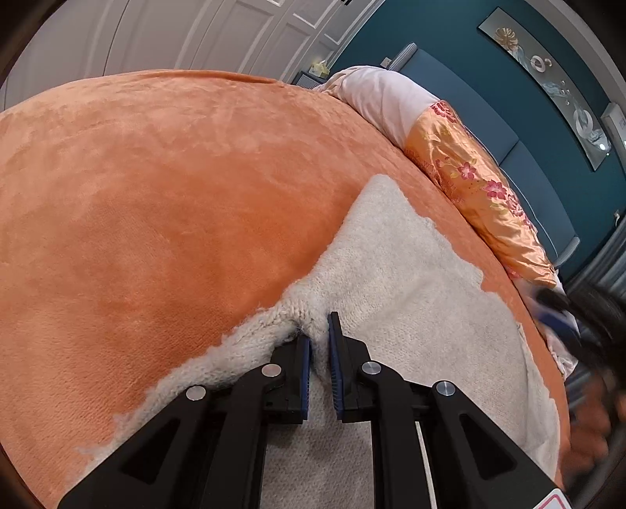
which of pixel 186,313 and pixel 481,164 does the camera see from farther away Pixel 481,164 is further.
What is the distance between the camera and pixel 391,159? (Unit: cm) 48.3 centimeters or so.
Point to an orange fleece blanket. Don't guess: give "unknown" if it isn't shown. 156,195
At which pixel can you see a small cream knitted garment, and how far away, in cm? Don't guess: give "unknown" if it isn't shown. 398,273, 17.2 centimeters
